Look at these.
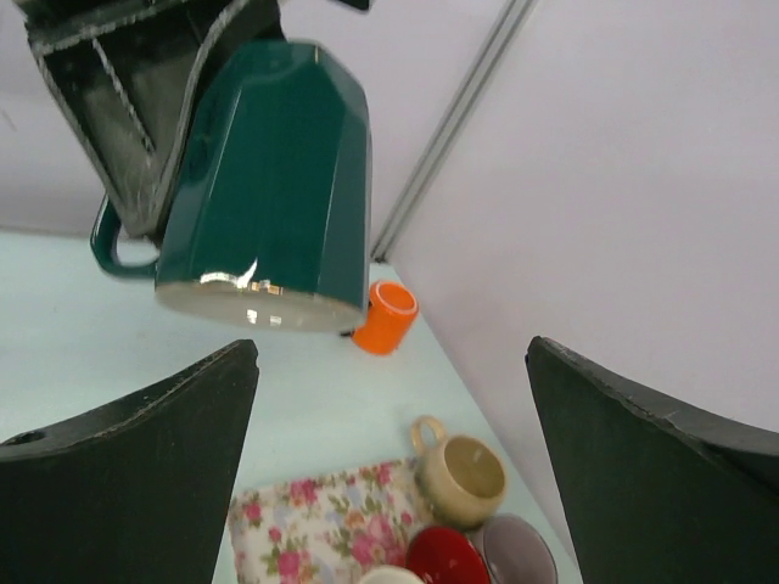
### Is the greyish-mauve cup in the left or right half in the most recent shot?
right

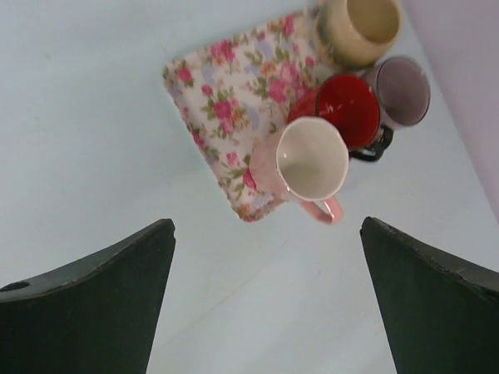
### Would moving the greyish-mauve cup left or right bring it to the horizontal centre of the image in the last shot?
left

